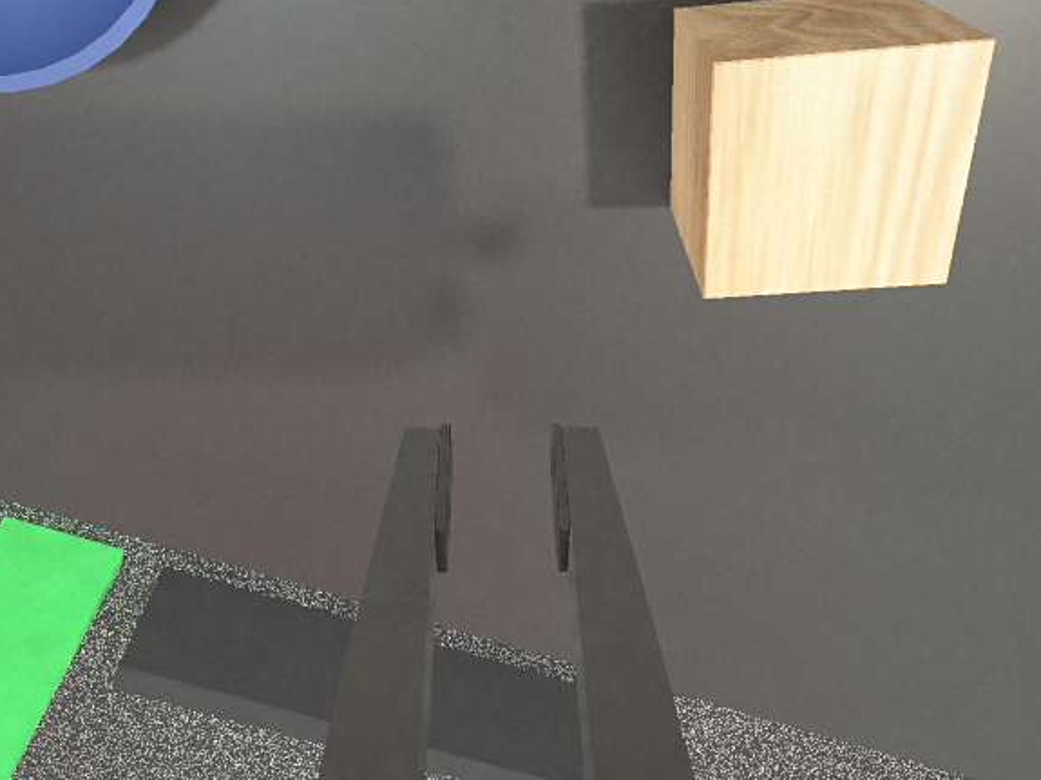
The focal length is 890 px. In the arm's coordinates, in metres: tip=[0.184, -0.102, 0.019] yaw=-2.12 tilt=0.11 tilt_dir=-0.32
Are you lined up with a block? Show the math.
Block: pixel (822, 140)
Where the gripper would land: (508, 206)
Error right in the image ≈ 0.051 m
Error up in the image ≈ 0.028 m
Image right, in the arm's axes = (cos(yaw), sin(yaw)) = (cos(-2.12), sin(-2.12)) = (-0.522, -0.853)
Image up, in the arm's axes = (-sin(yaw), cos(yaw)) = (0.853, -0.522)
Move = error right × image right + error up × image up = 0.051 × (-0.522, -0.853) + 0.028 × (0.853, -0.522) = (-0.003, -0.058) m
Goal = tip + move = (0.184, -0.102) + (-0.003, -0.058) = (0.181, -0.160) m
Distance to move = √((-0.003)² + (-0.058)²) = 0.058 m
Lined up (within 0.02 m)? 0.058 ≥ 0.02, so no
